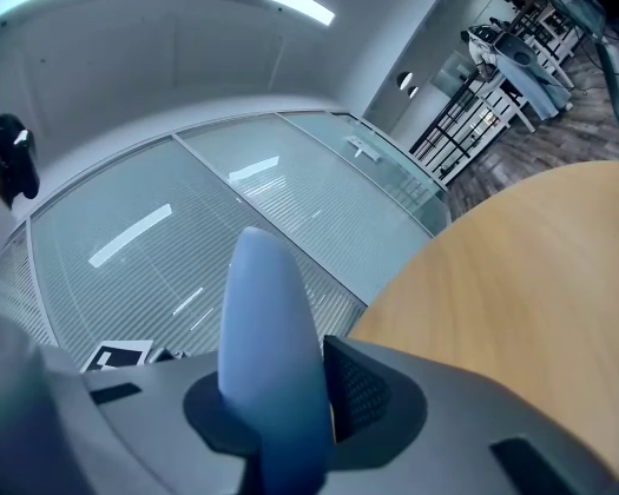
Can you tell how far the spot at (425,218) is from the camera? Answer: Approx. 1.63 m.
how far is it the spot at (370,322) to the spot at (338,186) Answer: Approx. 1.00 m.
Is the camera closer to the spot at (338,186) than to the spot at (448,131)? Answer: Yes.
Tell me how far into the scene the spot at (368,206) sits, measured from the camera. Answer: Approx. 1.31 m.
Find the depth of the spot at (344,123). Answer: Approx. 2.31 m.
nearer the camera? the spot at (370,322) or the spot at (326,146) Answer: The spot at (370,322).
